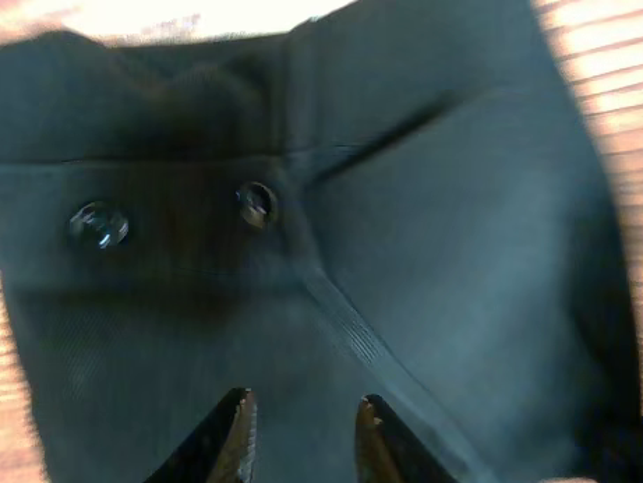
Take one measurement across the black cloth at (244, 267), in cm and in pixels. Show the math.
Actual span ≈ 24.6 cm
Edges: (3, 292), (617, 229)
Span in pixels = √((617 - 3)² + (292 - 229)²) = 617 px
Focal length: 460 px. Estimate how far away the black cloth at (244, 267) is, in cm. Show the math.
Depth = focal length × actual span / span in pixels = 460 × 24.6 / 617 = 18.3 cm
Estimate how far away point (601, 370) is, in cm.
20.4
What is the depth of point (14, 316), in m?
0.167
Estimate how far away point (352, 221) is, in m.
0.172
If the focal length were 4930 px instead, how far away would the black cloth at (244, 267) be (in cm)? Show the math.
Depth = focal length × actual span / span in pixels = 4930 × 24.6 / 617 = 196.6 cm
